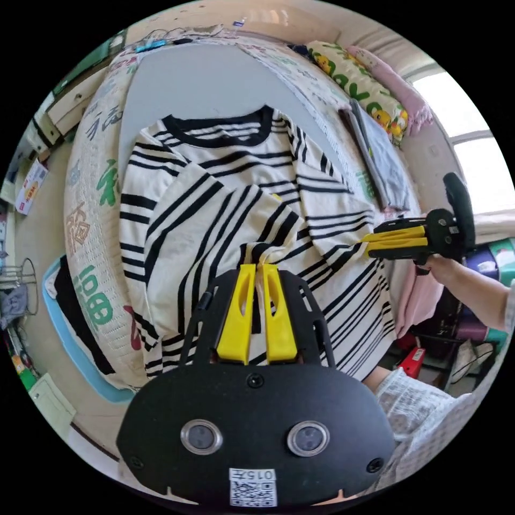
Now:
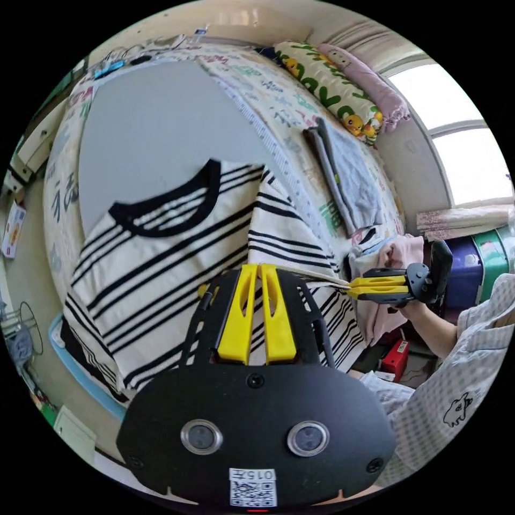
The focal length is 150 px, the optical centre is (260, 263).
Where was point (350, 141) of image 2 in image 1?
[380, 129]
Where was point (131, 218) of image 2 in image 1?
[182, 129]
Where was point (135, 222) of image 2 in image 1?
[186, 133]
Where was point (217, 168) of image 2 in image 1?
[270, 113]
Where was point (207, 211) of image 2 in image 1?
[260, 140]
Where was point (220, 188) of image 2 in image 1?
[271, 128]
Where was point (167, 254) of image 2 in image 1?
[217, 163]
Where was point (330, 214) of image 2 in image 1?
[365, 183]
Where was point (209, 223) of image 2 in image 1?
[261, 151]
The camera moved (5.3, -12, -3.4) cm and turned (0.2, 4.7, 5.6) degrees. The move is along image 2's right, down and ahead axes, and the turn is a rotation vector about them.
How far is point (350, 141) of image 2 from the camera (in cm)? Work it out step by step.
Match in image 1: (380, 129)
Lens distortion: too large to triangulate
Estimated depth: about 42.0 cm
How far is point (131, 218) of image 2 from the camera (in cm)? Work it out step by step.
Match in image 1: (182, 129)
Lens distortion: too large to triangulate
Estimated depth: about 18.2 cm
